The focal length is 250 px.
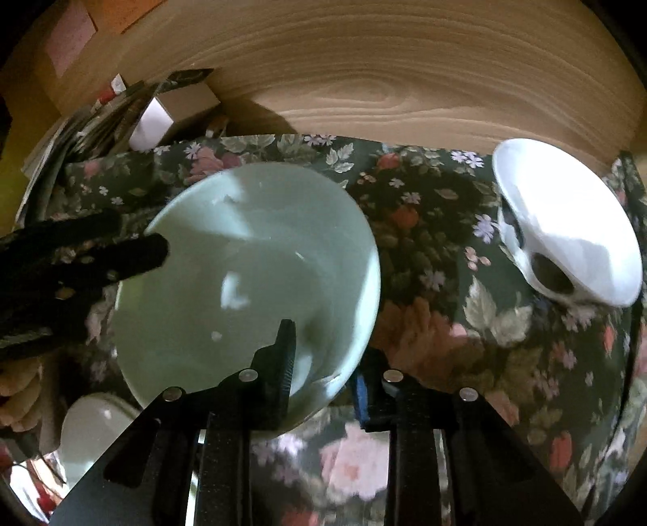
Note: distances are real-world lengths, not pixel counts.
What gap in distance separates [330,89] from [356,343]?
0.717ft

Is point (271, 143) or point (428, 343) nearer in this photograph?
point (428, 343)

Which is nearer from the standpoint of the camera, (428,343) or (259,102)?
(428,343)

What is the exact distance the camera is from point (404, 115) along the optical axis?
19.1cm

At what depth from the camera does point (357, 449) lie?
10.4cm

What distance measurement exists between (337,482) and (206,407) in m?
0.09

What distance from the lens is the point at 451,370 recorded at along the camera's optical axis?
11.5cm

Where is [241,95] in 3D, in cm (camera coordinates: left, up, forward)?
(8.1, 18.5, 21.3)

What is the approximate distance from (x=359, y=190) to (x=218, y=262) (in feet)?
0.41

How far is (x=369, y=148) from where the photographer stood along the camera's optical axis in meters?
0.22

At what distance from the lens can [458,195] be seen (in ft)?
0.56

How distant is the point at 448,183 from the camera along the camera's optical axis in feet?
0.59

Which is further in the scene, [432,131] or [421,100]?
[432,131]

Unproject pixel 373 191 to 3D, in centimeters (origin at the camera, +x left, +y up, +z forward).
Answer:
(-4.5, 6.1, 18.9)

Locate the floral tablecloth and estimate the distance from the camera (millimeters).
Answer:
(437,251), 150 millimeters

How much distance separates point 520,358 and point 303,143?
0.804 ft

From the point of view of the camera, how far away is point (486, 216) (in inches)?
6.16

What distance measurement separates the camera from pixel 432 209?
16.9 cm

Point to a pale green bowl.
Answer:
(251, 279)

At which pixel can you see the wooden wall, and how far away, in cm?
(364, 81), 17.3 cm
